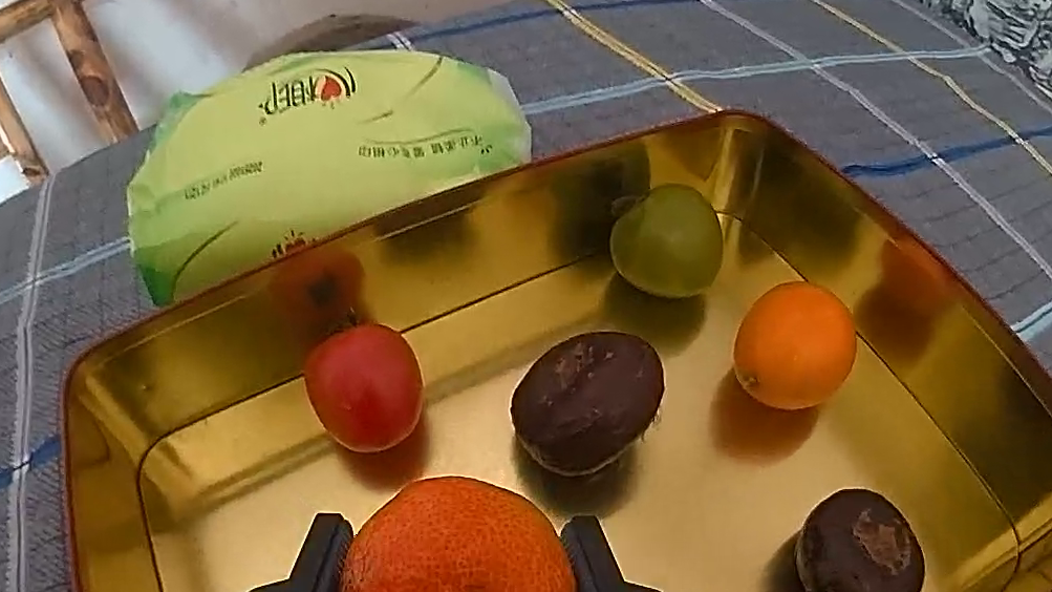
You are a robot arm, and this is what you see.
- For this image, determine the depth of the red fruit at (359,374). [metres]
- 0.166 m
- Where along the depth axis is the green fruit at (668,240), counting from the camera? [metres]
- 0.188 m
- i wonder if the red fruit at (359,374) is wider than 0.02 m
True or false?
- true
- Quick check: how far is the red fruit at (359,374) from the green fruit at (668,240)? [metres]
- 0.101 m
